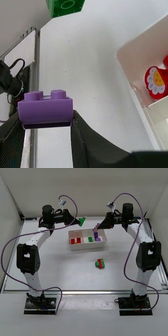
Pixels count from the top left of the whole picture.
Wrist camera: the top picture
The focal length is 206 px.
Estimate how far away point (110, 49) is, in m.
0.513
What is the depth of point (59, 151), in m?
0.497
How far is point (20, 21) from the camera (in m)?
0.891
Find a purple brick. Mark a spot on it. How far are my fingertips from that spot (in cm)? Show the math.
Where the fingertips would meet: at (48, 114), depth ≈ 14.9 cm
Purple brick: at (45, 108), depth ≈ 11.6 cm
Forward = object depth - fingertip depth = 11.6 - 14.9 = -3.3 cm
Right of the fingertips ≈ 0.0 cm
Down from the fingertips ≈ -0.7 cm
Total distance = sqrt(forward^2 + right^2 + down^2) = sqrt((-3.3)^2 + 0.0^2 + (-0.7)^2) = 3.4 cm
